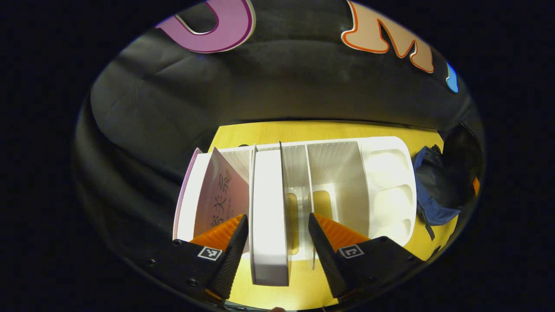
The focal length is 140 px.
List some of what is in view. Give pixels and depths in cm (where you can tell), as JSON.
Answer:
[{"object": "white book", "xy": [269, 242], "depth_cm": 9.7}, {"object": "white bookshelf", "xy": [386, 164], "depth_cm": 18.1}, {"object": "schoolbag", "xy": [433, 195]}, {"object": "pink book", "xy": [223, 195], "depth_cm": 16.4}]

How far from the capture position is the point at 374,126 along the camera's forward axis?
0.421m

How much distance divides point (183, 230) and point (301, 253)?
0.264m

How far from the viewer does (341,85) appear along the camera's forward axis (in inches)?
10.65

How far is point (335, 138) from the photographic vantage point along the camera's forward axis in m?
0.419

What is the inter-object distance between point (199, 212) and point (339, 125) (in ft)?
1.586

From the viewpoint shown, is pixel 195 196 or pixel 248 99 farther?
pixel 248 99

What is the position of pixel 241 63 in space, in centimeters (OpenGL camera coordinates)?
(-7.9, 24.3, -23.2)

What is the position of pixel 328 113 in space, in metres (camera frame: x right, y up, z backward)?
(0.160, 0.163, -0.393)

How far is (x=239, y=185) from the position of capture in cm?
22.0

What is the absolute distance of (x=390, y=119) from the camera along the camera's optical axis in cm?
35.7

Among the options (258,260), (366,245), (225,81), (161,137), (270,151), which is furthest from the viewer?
(161,137)

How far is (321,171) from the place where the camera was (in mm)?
282

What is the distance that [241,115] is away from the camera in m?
0.436

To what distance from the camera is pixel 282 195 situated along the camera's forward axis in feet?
0.400

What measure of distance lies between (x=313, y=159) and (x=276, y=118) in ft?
0.864

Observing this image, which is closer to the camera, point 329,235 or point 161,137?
point 329,235

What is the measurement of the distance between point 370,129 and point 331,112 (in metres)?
0.183
